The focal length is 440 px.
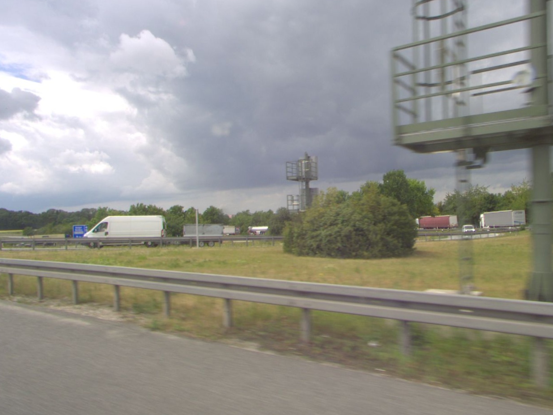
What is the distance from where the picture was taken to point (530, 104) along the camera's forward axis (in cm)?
525

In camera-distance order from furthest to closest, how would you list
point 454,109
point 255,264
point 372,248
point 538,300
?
point 372,248 → point 255,264 → point 454,109 → point 538,300

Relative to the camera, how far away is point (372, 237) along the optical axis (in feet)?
67.8

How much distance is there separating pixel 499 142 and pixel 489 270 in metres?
10.3

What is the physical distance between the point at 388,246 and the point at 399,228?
51.3 inches

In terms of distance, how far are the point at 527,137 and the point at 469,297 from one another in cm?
243

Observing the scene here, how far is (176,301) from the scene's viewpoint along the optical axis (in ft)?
27.4

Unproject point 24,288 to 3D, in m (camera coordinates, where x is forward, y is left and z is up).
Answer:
(10.56, 5.59, -1.77)

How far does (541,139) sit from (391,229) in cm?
1695

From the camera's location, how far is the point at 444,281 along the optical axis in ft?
37.1

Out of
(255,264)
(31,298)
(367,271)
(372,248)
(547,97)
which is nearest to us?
(547,97)

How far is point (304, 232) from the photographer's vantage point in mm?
23199

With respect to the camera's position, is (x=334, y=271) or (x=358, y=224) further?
(x=358, y=224)

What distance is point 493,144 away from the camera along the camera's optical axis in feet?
18.3

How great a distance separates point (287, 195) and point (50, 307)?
78.2 feet

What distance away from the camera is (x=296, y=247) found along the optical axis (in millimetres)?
22488

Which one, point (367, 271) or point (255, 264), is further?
point (255, 264)

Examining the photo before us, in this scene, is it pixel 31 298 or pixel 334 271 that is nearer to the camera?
pixel 31 298

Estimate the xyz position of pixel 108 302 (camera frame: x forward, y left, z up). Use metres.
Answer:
(8.69, 3.13, -1.73)

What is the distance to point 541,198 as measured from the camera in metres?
5.15

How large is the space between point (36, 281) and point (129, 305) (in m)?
4.35

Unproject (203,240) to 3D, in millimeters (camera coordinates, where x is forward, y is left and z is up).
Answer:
(36346, 5721, -2568)

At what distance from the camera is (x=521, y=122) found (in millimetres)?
4757
